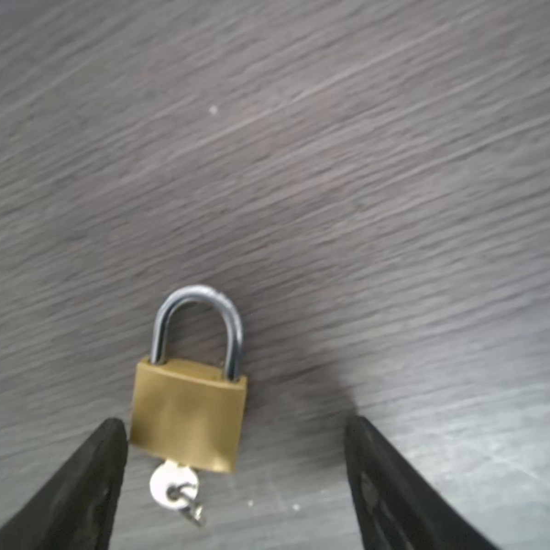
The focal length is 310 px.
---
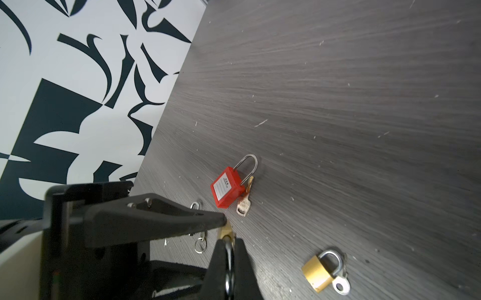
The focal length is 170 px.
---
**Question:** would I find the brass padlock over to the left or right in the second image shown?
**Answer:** right

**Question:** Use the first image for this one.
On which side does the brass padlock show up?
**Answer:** left

